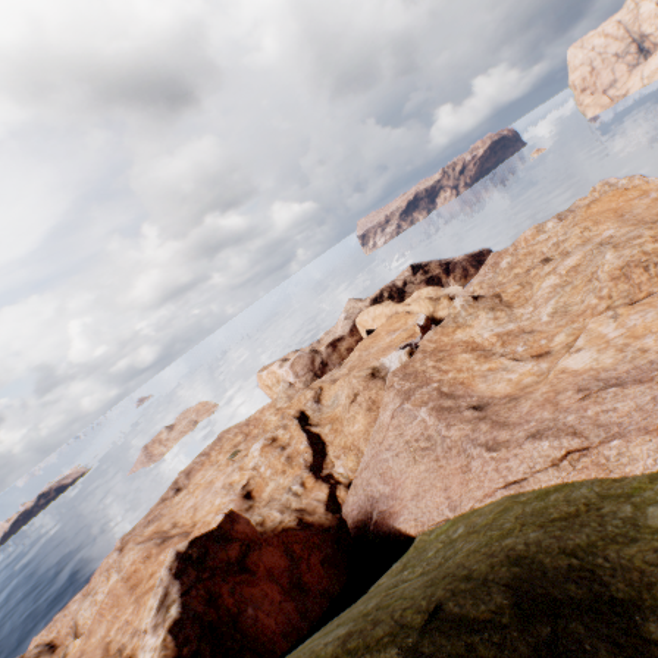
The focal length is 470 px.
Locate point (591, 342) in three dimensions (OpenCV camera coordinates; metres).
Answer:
(15.73, 0.87, 26.64)

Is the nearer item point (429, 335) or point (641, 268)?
point (641, 268)

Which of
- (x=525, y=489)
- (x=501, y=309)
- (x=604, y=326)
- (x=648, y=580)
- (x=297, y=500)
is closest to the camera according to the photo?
(x=648, y=580)

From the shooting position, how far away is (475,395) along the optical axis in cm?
3145

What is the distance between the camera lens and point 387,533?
96.1ft

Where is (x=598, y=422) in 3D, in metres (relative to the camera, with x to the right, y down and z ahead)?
(12.55, 4.37, 20.68)

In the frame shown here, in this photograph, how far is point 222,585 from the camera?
22.1 meters

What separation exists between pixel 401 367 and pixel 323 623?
25.1 meters

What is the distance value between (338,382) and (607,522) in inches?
1600

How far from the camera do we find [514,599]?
37.7ft

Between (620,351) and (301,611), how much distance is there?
21.1 m

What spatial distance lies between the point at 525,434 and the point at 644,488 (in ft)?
24.2

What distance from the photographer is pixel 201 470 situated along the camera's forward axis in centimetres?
6945

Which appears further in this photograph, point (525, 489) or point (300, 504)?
point (300, 504)

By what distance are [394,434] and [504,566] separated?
69.7ft

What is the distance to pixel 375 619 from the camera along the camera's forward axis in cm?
1315

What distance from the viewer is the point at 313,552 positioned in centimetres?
2858

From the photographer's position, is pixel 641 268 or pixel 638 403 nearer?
pixel 638 403

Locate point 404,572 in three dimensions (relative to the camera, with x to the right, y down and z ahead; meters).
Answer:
(3.41, 10.77, 20.62)

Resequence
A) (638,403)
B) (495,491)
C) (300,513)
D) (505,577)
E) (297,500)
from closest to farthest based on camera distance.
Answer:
1. (505,577)
2. (638,403)
3. (495,491)
4. (300,513)
5. (297,500)

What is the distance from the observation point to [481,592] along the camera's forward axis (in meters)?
12.3

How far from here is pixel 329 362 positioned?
8021cm

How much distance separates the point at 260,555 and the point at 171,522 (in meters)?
27.6
